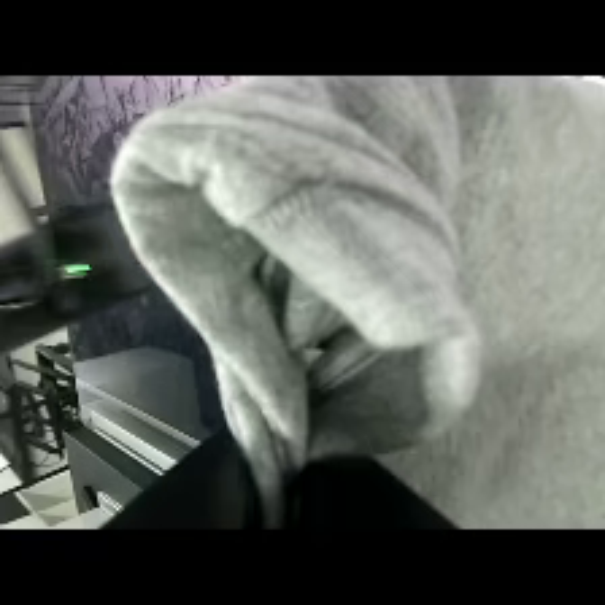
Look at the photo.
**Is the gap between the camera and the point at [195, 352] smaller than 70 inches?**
yes

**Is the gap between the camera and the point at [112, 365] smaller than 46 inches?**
yes

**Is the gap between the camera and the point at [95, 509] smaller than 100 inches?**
yes

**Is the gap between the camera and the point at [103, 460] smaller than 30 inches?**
no

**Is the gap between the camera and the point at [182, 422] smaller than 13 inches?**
no

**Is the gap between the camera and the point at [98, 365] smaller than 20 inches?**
no

